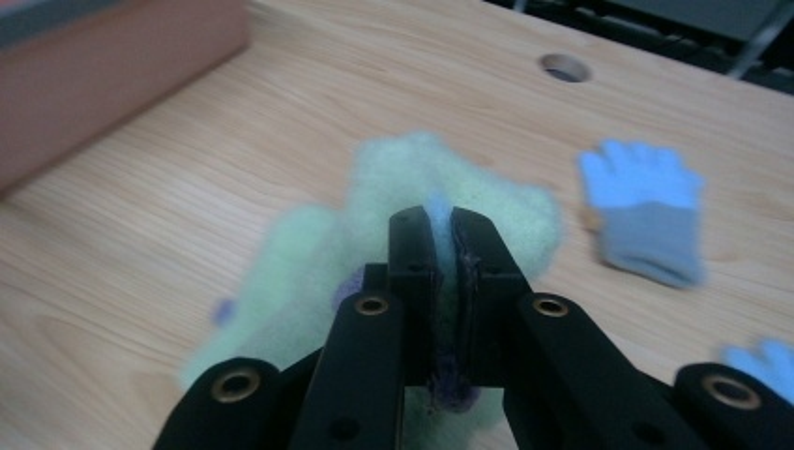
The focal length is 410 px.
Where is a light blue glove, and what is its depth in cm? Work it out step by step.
Location: (643, 188)
Edge pixels: (600, 213), (697, 213)
Apparent size = 697 - 600 = 97 px
Real size ~ 6.5 cm
Distance = focal length * real size / apparent size = 410 * 6.5 / 97 = 27.5 cm
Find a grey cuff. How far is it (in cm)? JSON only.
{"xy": [652, 229], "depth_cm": 24.7}
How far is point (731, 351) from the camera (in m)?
0.21
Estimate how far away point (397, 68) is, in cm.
35.3
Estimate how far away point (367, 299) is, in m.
0.07
